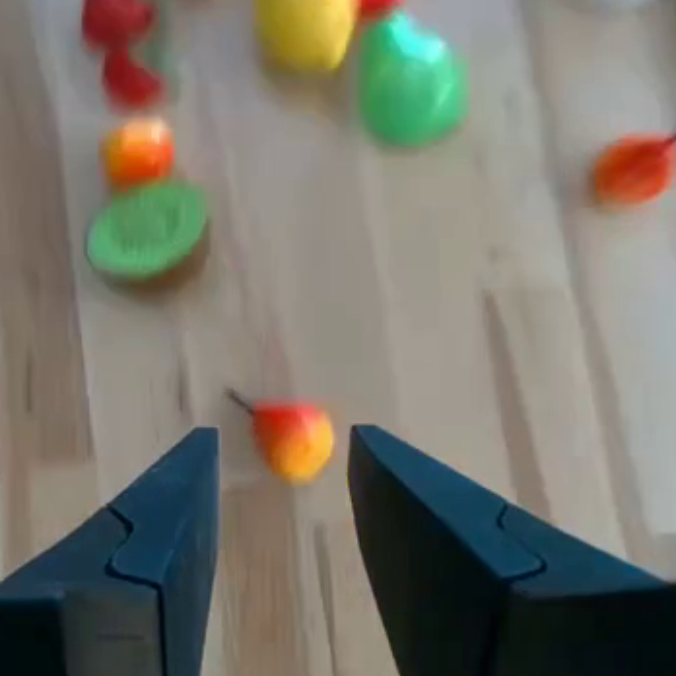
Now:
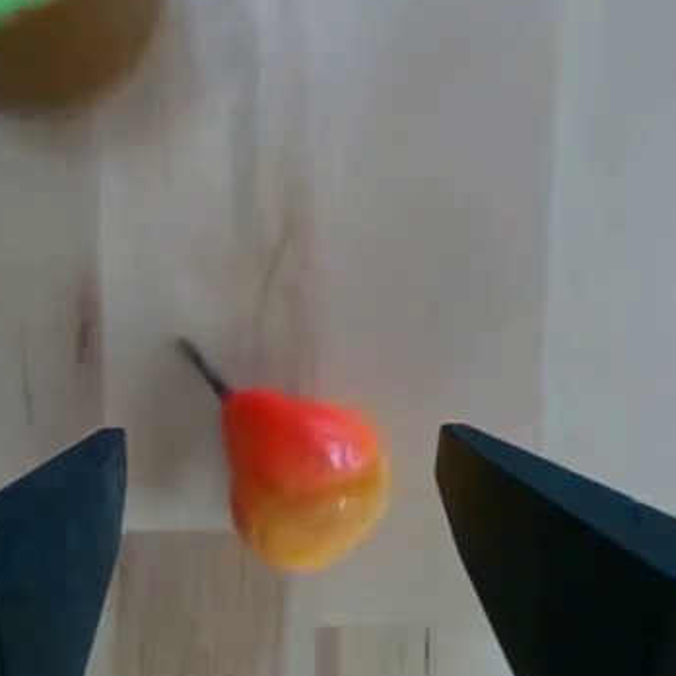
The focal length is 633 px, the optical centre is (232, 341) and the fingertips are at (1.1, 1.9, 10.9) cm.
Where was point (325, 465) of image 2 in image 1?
[305, 429]
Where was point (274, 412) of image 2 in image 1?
[277, 413]
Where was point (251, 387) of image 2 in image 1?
[264, 408]
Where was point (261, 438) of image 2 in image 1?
[273, 425]
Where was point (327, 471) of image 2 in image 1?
[306, 432]
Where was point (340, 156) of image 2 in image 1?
[289, 296]
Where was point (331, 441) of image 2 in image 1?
[305, 419]
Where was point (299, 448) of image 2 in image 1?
[292, 422]
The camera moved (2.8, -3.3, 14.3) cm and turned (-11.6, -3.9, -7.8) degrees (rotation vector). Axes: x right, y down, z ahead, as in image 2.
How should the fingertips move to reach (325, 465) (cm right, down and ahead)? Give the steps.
Match in image 1: (305, 429)
Lens distortion: small
Without the rotation = (305, 429) rotated by (11.6, 3.9, 7.8) degrees = (344, 313)
Disparity in y = 313 - 465 = -152 px
Pixels from centre = 313 - 341 = -28 px
Depth = (focal length * move down - pixels from centre * move ahead) / disparity = (633 * (-3.3) - (-28) * 14.3) / (-152) = (-2088.9 - (-400.4)) / (-152) = -1688.5 / (-152) = 11.1 cm
Right of the camera = (x - centre x) * depth / focal length = (325 - 232) * 11.1 / 633 = 1.6 cm
Down from the camera = (y - centre y) * depth / focal length = (465 - 341) * 11.1 / 633 = 2.2 cm
From the fingertips = (right, down, depth) - fingertips = (1.6, 2.2, 11.1) - (1.1, 1.9, 10.9) = (0.5, 0.3, 0.2) cm
Between the fingers? yes
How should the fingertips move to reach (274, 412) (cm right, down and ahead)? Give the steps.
Match in image 1: (277, 413)
Lens distortion: small
Without the rotation = (277, 413) rotated by (11.6, 3.9, 7.8) degrees = (319, 293)
Disparity in y = 293 - 412 = -119 px
Pixels from centre = 293 - 341 = -48 px
Depth = (focal length * move down - pixels from centre * move ahead) / disparity = (633 * (-3.3) - (-48) * 14.3) / (-119) = (-2088.9 - (-686.4)) / (-119) = -1402.5 / (-119) = 11.8 cm
Right of the camera = (x - centre x) * depth / focal length = (274 - 232) * 11.8 / 633 = 0.8 cm
Down from the camera = (y - centre y) * depth / focal length = (412 - 341) * 11.8 / 633 = 1.3 cm
From the fingertips = (right, down, depth) - fingertips = (0.8, 1.3, 11.8) - (1.1, 1.9, 10.9) = (-0.3, -0.6, 0.9) cm
Between the fingers? maybe
